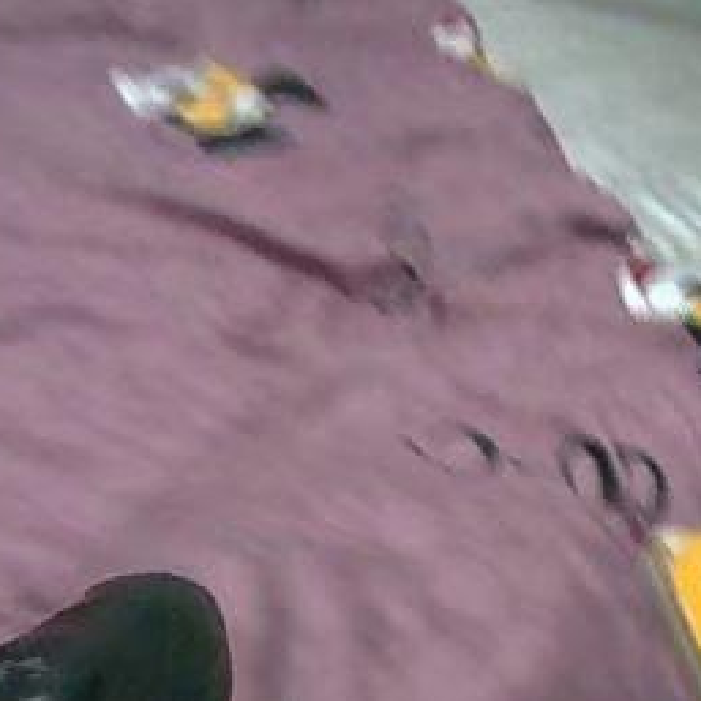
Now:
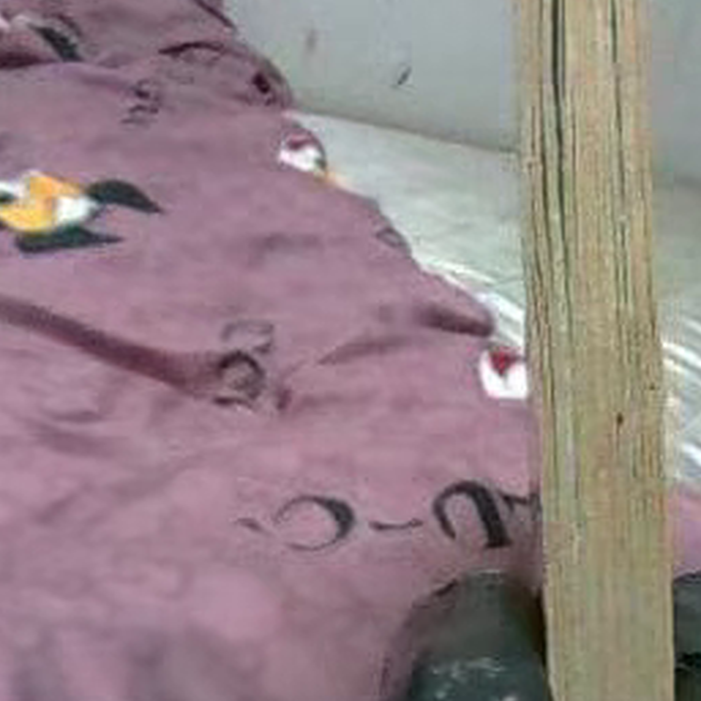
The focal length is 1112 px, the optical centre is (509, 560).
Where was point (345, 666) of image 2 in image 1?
[497, 583]
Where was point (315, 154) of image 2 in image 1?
[469, 34]
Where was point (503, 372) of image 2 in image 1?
[643, 286]
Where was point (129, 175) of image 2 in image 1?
[296, 66]
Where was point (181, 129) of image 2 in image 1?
[343, 11]
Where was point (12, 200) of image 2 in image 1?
[194, 98]
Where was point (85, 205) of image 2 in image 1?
[259, 103]
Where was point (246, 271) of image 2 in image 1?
[405, 171]
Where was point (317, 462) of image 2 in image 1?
[474, 386]
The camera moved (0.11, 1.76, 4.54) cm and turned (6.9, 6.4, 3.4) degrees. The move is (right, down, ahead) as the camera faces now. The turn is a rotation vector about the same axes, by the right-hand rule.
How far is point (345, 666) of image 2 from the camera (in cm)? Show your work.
Same point in image 1: (497, 583)
Lens distortion: small
With the camera's turn undone = (497, 583) rotated by (-6.9, -6.4, -3.4) degrees = (377, 723)
Disparity in y = 723 - 666 = 57 px
Pixels from centre = 723 - 560 = 163 px
Depth = (focal length · move down - pixels from centre · move ahead) / disparity = (1112 · 1.76 - 163 · 4.54) / 57 = (1957.12 - 740.02) / 57 = 1217.1 / 57 = 21.4 cm
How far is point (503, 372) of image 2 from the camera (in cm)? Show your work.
Same point in image 1: (643, 286)
Lens distortion: small
With the camera's turn undone = (643, 286) rotated by (-6.9, -6.4, -3.4) degrees = (504, 422)
Disparity in y = 422 - 372 = 50 px
Pixels from centre = 422 - 560 = -138 px
Depth = (focal length · move down - pixels from centre · move ahead) / disparity = (1112 · 1.76 - (-138) · 4.54) / 50 = (1957.12 - (-626.52)) / 50 = 2583.64 / 50 = 51.7 cm
